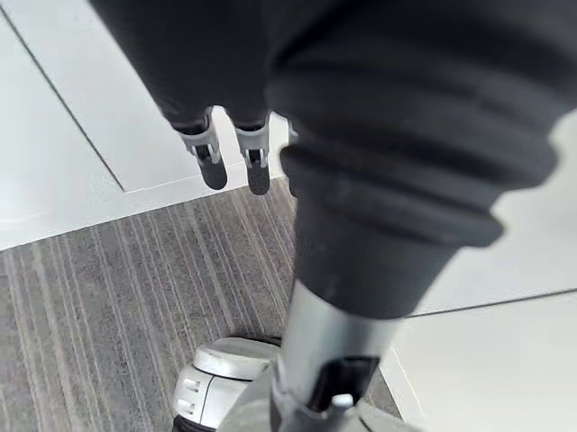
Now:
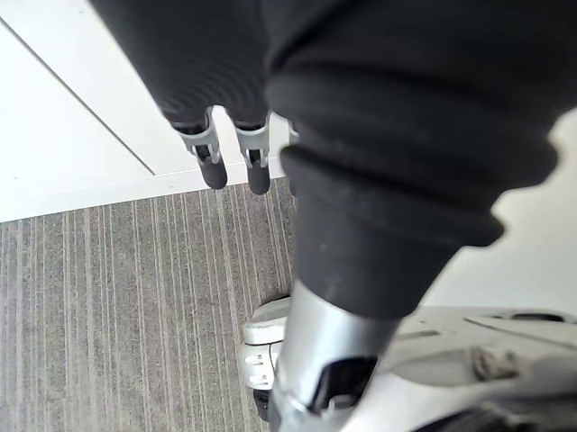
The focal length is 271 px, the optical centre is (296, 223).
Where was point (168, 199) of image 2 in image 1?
[133, 219]
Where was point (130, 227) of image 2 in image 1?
[94, 254]
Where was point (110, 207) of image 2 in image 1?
[65, 236]
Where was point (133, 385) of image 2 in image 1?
[130, 423]
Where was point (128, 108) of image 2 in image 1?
[119, 117]
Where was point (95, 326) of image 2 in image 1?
[69, 371]
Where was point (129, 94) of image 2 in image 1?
[124, 102]
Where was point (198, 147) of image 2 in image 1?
on the gripper
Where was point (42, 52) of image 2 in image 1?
[47, 58]
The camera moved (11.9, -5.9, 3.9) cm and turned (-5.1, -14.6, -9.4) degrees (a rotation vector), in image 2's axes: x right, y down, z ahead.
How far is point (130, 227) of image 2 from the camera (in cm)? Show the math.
Match in image 1: (94, 254)
Lens distortion: small
With the camera's turn undone = (94, 254) rotated by (5.1, 14.6, 9.4) degrees = (186, 204)
Parallax in x = 186 − 130 = 56 px
Pixels from centre = 186 − 296 = -110 px
Depth = (focal length × move right − pixels from centre × move ahead) ÷ parallax = (271 × 11.9 − (-110) × 3.9) ÷ 56 = (3224.9 − (-429)) ÷ 56 = 3653.9 ÷ 56 = 65.2 cm
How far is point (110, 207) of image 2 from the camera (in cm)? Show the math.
Match in image 1: (65, 236)
Lens distortion: small
With the camera's turn undone = (65, 236) rotated by (5.1, 14.6, 9.4) degrees = (166, 185)
Parallax in x = 166 − 110 = 56 px
Pixels from centre = 166 − 296 = -130 px
Depth = (focal length × move right − pixels from centre × move ahead) ÷ parallax = (271 × 11.9 − (-130) × 3.9) ÷ 56 = (3224.9 − (-507)) ÷ 56 = 3731.9 ÷ 56 = 66.6 cm
